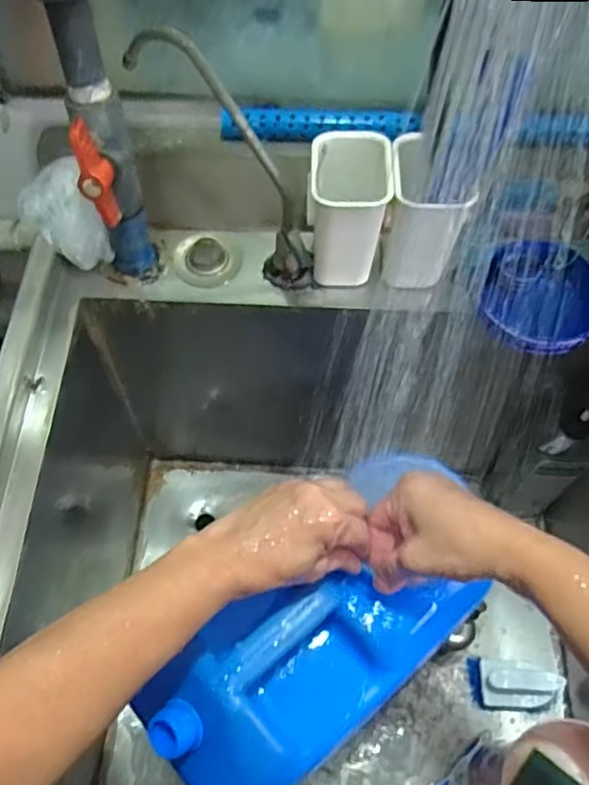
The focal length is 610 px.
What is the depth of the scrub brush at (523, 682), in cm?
78.4
